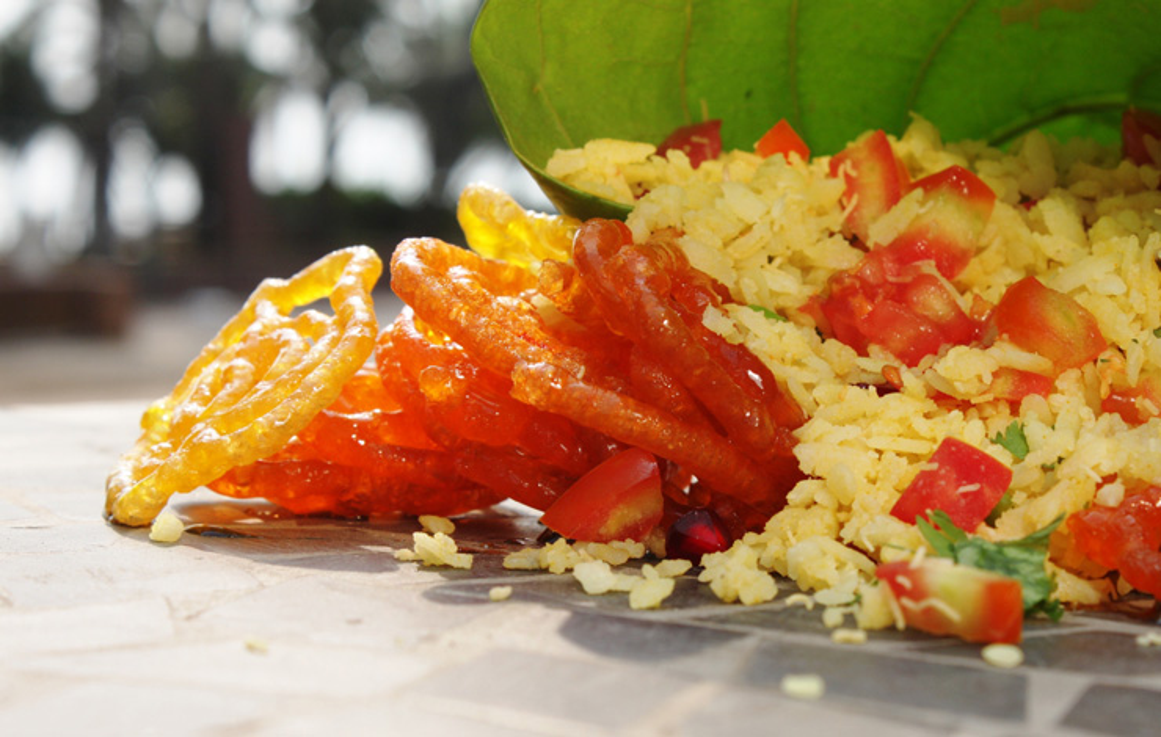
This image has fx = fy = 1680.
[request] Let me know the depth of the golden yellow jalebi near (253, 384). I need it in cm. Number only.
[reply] 27.1
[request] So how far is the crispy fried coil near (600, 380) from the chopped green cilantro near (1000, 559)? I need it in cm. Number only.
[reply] 6.6
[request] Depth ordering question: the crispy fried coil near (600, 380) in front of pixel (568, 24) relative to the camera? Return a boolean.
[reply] True
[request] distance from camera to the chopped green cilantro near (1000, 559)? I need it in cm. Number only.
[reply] 21.6
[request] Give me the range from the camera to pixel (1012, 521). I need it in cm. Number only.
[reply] 22.7
